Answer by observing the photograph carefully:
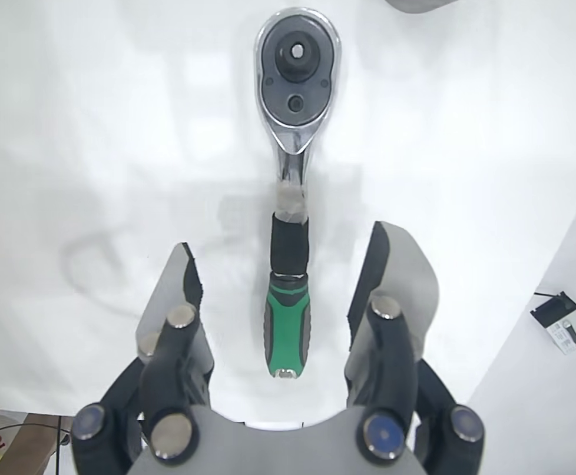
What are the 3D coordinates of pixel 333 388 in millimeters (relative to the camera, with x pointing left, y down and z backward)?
(-36, 123, -232)

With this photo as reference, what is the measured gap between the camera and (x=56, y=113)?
0.13m

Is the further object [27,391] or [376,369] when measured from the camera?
[27,391]

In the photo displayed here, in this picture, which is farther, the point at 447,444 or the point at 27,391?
the point at 27,391

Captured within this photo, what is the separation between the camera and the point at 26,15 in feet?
0.34

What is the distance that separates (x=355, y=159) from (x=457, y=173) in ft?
0.18

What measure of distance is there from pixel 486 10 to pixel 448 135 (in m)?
0.05

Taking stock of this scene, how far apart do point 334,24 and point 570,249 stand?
1.22 m

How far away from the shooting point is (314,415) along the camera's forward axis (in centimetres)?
24.8

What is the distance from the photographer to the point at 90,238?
0.16 metres

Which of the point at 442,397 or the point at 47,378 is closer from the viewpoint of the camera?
the point at 442,397

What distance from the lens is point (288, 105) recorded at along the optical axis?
119 millimetres

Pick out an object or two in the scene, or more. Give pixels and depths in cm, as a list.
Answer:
- ratchet wrench (297, 94): 11.7 cm

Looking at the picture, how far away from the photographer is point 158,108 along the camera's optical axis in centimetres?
12.6

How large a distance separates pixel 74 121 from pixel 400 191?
164 millimetres

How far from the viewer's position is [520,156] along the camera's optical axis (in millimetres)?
137

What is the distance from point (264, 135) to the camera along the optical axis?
5.23 inches

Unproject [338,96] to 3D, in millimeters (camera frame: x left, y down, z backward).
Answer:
(-22, -62, -124)
